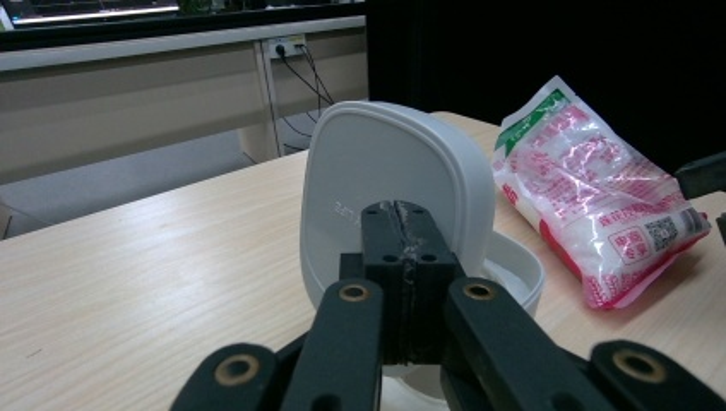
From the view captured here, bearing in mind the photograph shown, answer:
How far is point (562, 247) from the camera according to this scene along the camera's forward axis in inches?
11.48

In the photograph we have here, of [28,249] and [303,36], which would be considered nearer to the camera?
[28,249]

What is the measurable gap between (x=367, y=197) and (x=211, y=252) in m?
0.253

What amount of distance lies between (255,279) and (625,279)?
28.4 cm

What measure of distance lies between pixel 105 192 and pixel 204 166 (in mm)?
484

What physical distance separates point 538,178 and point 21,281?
0.468 metres

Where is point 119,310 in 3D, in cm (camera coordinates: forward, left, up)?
(29.0, 19.2, -8.3)

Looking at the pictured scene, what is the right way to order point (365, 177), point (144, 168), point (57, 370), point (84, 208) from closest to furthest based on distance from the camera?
point (365, 177) → point (57, 370) → point (84, 208) → point (144, 168)

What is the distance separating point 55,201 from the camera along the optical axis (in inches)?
69.75

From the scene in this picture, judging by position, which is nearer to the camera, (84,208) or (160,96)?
(160,96)

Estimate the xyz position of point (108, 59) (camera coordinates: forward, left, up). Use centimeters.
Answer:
(128.1, 88.5, 51.0)

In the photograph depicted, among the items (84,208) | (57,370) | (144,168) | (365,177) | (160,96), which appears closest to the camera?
(365,177)

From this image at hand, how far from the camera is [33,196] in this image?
182.3 centimetres

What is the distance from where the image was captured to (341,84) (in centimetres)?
176.8

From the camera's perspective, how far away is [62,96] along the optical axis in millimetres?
1261

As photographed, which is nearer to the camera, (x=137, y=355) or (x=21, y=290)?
(x=137, y=355)

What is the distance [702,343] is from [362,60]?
5.682 feet

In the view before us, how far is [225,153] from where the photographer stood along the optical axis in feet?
7.291

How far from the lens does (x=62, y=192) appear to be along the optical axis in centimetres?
185.1

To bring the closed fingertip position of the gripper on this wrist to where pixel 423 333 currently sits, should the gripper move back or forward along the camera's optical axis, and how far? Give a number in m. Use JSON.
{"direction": "back", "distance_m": 0.030}

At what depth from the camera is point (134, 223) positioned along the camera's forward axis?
403mm

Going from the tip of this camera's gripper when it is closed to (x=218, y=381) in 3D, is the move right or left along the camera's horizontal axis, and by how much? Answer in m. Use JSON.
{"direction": "left", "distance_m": 0.030}

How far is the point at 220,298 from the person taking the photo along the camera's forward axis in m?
0.297

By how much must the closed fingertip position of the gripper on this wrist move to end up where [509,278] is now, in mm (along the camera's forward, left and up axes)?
(62, -60, -27)

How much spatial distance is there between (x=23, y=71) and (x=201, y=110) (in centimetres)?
54.0

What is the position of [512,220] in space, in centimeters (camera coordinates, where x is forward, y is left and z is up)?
(37.3, -15.0, -1.4)

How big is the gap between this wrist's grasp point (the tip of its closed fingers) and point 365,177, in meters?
0.038
